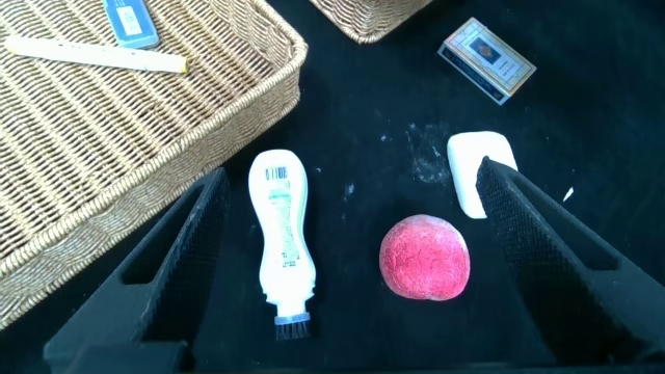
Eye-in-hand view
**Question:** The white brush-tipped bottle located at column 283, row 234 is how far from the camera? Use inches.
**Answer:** about 10.1 in

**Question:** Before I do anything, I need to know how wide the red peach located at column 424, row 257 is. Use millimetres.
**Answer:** about 67 mm

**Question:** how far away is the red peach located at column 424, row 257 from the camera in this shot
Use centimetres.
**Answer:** about 23.8 cm

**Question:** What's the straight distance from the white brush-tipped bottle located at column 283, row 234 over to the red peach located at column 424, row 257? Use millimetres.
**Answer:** about 105 mm

